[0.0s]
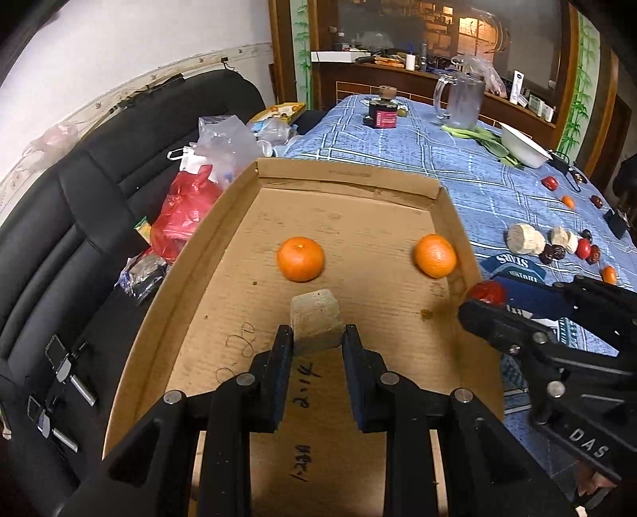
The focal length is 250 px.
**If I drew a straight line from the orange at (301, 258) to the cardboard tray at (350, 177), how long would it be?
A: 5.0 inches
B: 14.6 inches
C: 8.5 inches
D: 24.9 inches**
A

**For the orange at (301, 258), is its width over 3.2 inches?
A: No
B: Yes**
A

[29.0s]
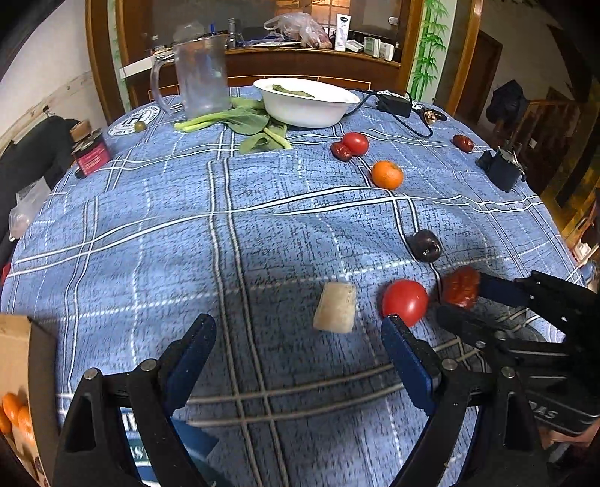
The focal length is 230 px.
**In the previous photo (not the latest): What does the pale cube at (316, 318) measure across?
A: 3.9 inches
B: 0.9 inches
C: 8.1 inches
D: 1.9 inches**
B

